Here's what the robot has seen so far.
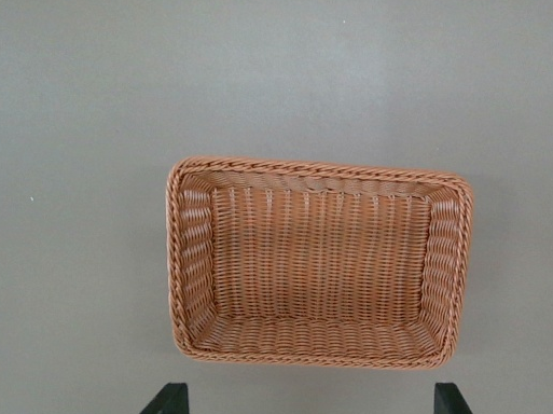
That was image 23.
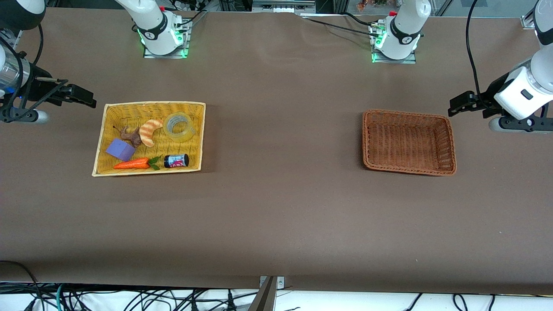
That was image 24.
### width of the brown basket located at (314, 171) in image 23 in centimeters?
24.1

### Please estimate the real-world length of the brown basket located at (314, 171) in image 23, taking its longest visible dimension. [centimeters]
34.4

